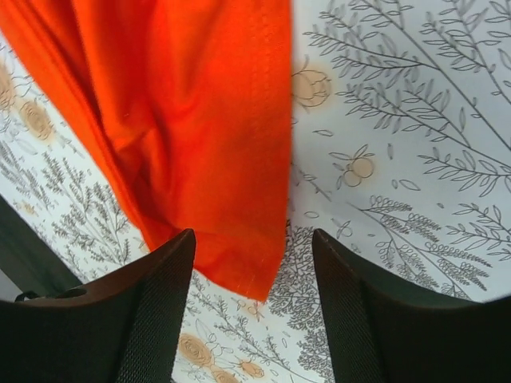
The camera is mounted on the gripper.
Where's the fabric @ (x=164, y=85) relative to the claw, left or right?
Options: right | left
left
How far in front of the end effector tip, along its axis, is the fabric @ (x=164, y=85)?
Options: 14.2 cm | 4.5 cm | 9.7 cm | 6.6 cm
6.6 cm
